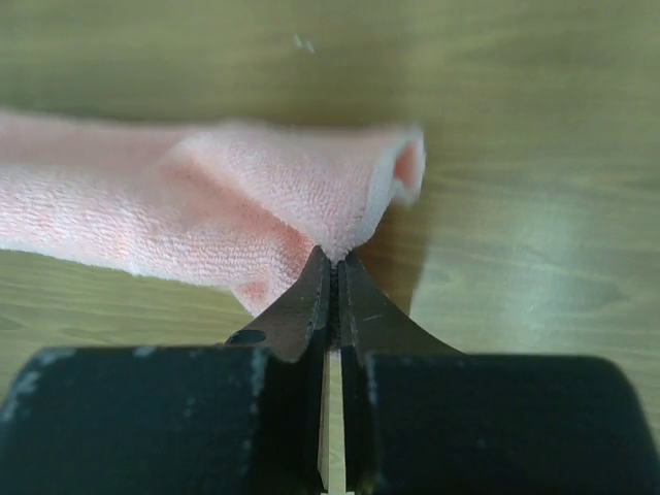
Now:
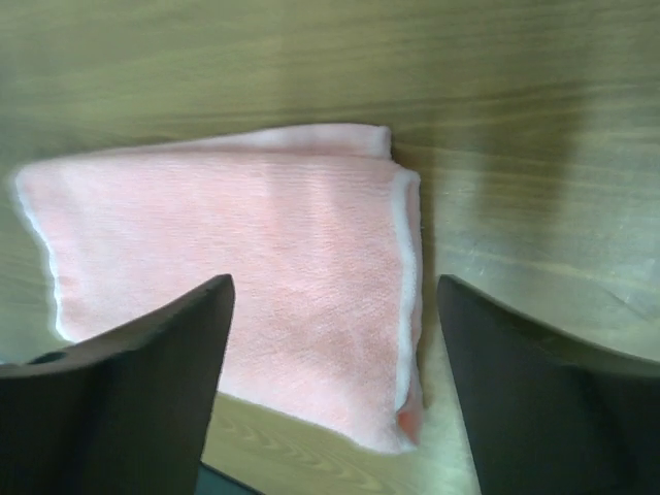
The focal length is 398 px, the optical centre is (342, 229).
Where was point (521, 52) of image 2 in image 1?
[531, 137]
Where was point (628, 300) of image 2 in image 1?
[602, 300]
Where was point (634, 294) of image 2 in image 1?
[605, 295]
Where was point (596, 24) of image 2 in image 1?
[574, 125]
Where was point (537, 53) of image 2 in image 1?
[541, 138]
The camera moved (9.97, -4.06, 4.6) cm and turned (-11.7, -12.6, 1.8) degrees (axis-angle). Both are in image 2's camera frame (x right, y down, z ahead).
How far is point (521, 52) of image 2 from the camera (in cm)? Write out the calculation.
Same point in image 1: (531, 137)
Lens distortion: small
With the camera's turn undone = (531, 137) rotated by (11.7, 12.6, -1.8) degrees = (670, 14)
Parallax in x = 670 - 521 = 149 px
Pixels from centre = 670 - 342 = 328 px
Depth = (focal length · move right - pixels from centre · move ahead) / parallax = (398 · 9.97 - 328 · 4.6) / 149 = (3968.06 - 1508.8) / 149 = 2459.26 / 149 = 16.5 cm
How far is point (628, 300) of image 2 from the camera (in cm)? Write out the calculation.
Same point in image 1: (602, 300)
Lens distortion: small
With the camera's turn undone = (602, 300) rotated by (11.7, 12.6, -1.8) degrees = (746, 212)
Parallax in x = 746 - 628 = 118 px
Pixels from centre = 746 - 342 = 404 px
Depth = (focal length · move right - pixels from centre · move ahead) / parallax = (398 · 9.97 - 404 · 4.6) / 118 = (3968.06 - 1858.4) / 118 = 2109.66 / 118 = 17.9 cm
